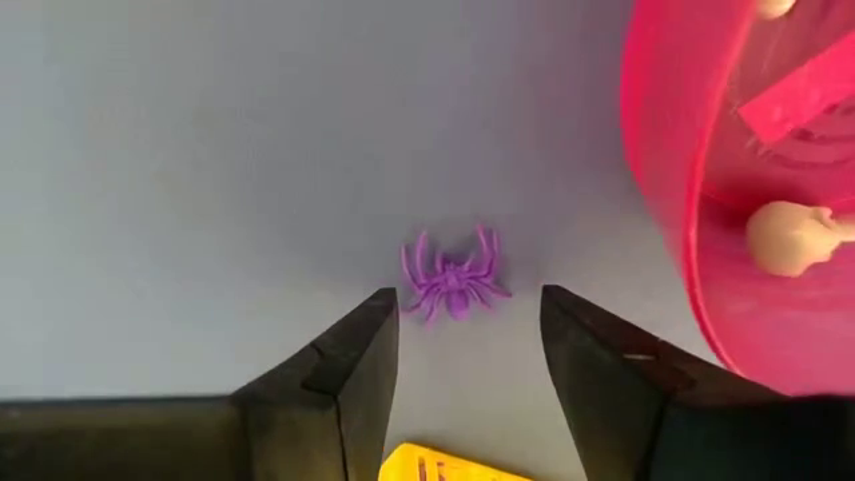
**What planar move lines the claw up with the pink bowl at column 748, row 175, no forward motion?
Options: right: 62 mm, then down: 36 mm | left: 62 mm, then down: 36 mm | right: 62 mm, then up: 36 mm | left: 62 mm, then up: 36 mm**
right: 62 mm, then up: 36 mm

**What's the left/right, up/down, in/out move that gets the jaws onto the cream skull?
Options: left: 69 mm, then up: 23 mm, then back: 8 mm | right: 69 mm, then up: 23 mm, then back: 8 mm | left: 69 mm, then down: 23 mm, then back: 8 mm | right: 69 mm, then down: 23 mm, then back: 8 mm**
right: 69 mm, then up: 23 mm, then back: 8 mm

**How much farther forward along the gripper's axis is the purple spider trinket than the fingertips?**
7 mm

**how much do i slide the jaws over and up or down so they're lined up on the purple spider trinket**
Left: 3 mm, then up: 5 mm

